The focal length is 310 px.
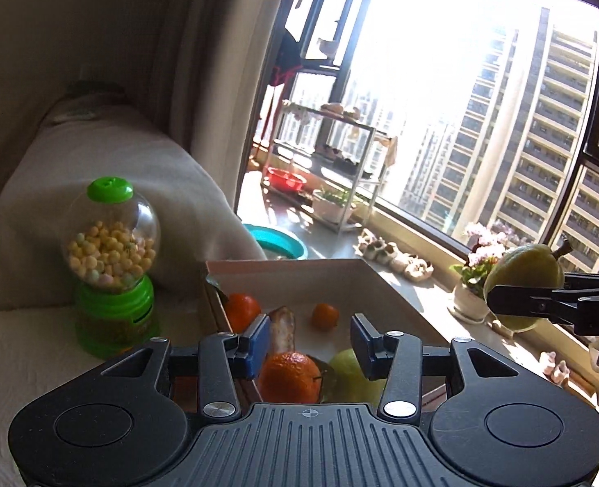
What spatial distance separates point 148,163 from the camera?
294mm

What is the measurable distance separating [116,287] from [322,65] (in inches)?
109.18

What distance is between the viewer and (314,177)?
2.560m

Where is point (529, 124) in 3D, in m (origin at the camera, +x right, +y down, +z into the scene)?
(1.568, -0.825, 1.552)

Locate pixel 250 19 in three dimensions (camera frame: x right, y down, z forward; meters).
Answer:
(-0.079, -0.346, 0.380)

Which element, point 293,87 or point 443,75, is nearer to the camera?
point 443,75

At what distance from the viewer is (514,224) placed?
5.586 feet

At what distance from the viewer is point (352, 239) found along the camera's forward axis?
2.095 m

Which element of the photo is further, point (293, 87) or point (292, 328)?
point (293, 87)

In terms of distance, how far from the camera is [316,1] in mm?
2379

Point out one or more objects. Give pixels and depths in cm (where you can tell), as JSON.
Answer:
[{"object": "orange", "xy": [292, 376]}, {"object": "pink box", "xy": [391, 294], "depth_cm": 32.9}]

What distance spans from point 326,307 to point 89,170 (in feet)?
0.937

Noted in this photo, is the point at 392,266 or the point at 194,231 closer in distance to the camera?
the point at 194,231

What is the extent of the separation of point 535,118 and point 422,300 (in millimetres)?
1498

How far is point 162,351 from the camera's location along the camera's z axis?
0.083 metres

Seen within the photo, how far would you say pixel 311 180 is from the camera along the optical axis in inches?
101.17

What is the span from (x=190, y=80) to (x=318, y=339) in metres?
0.422

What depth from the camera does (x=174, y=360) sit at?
0.089m
